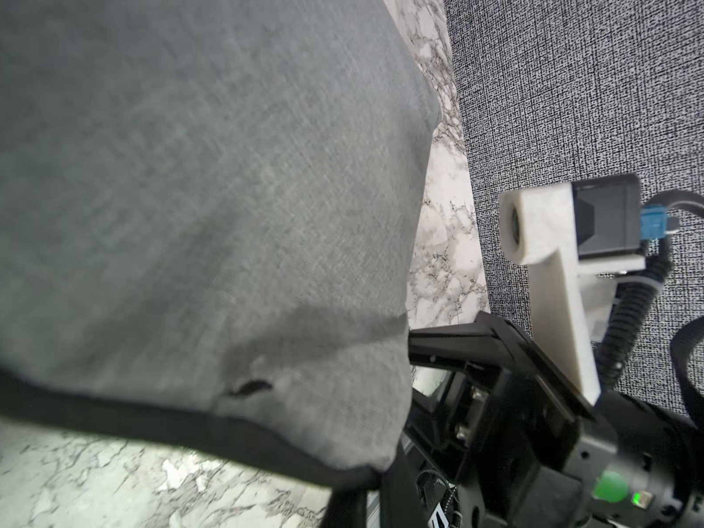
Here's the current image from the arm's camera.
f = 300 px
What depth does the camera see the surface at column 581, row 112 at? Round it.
45 cm
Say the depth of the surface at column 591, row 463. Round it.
10 cm
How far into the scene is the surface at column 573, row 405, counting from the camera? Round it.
11 cm
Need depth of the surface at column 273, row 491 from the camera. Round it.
19 cm
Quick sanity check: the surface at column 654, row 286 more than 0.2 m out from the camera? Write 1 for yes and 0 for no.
0
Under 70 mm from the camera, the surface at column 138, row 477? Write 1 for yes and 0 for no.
0
